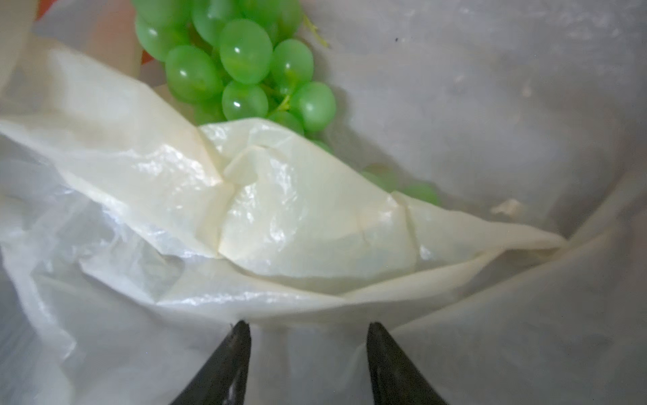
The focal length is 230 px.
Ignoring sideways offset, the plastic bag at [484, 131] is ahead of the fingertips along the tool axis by 4.6 cm.
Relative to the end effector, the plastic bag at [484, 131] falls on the right.
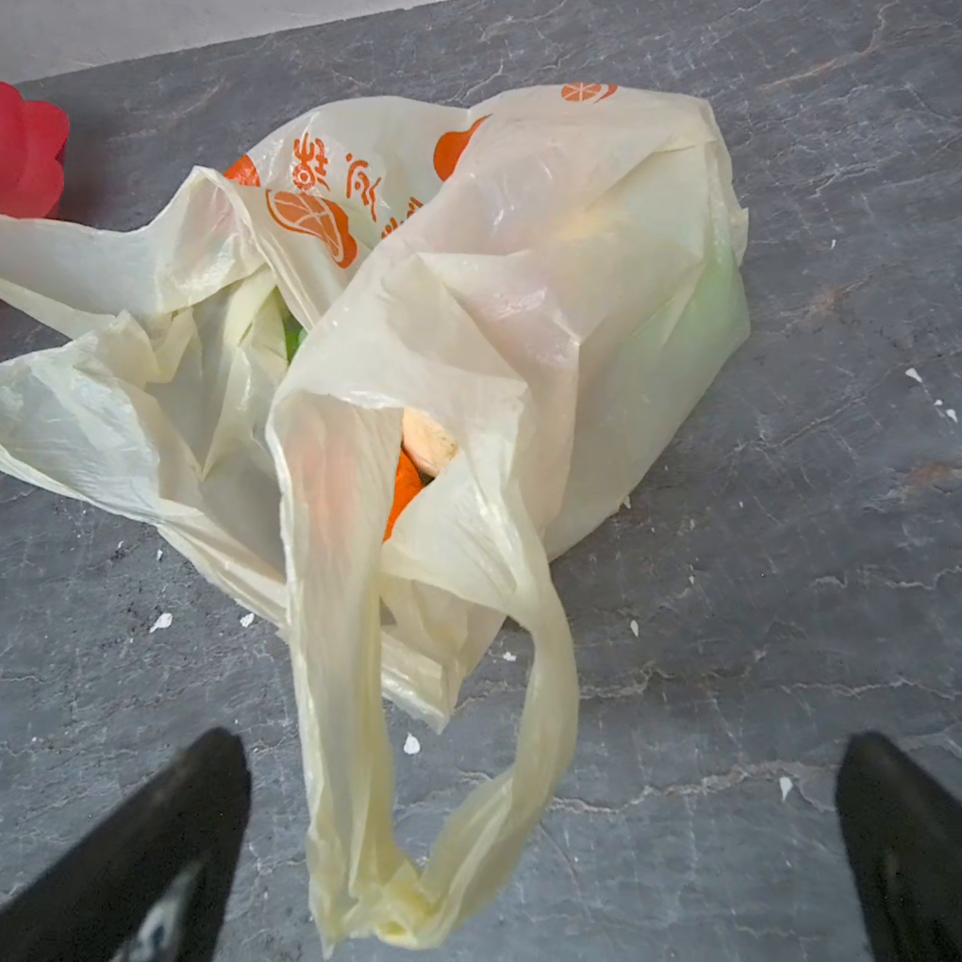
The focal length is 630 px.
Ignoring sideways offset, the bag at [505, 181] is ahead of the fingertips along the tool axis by 18.2 cm.
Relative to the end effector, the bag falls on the left.
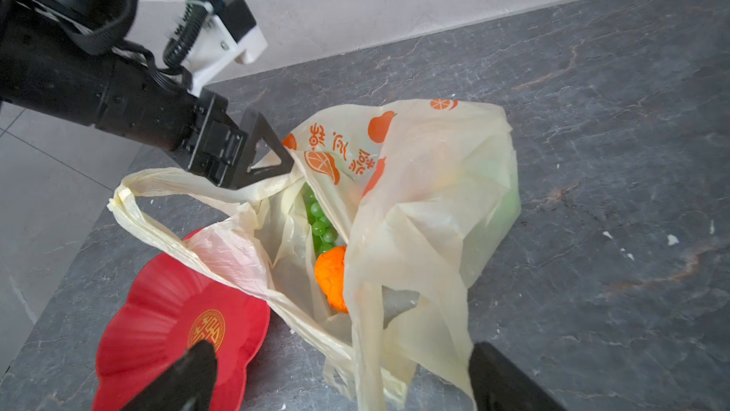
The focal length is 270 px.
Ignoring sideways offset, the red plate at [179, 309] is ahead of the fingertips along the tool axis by 23.7 cm.
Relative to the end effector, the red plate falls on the left.
